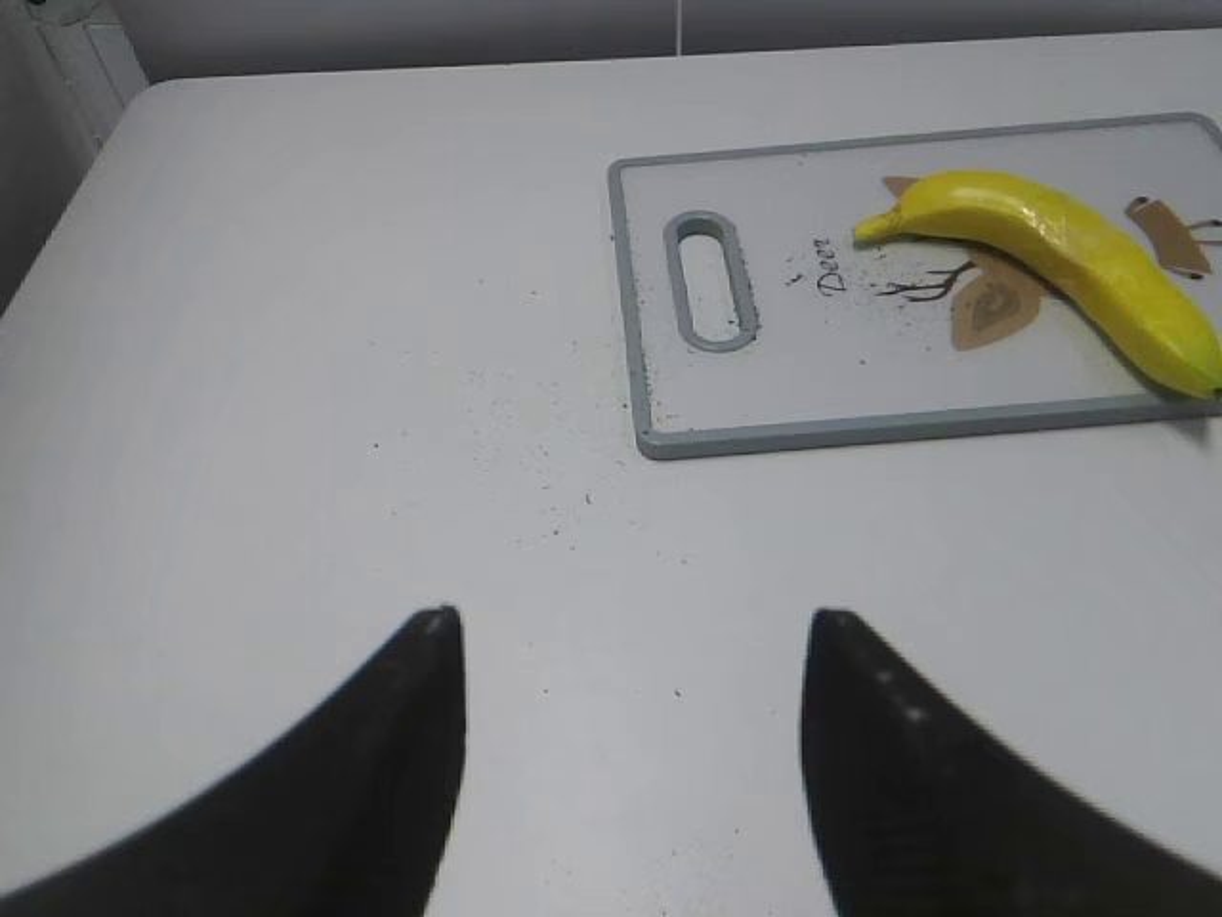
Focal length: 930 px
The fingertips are 0.23 m off the table.
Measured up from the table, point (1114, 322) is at 0.02 m.
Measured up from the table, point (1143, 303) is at 0.03 m.
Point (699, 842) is 0.00 m above the table.
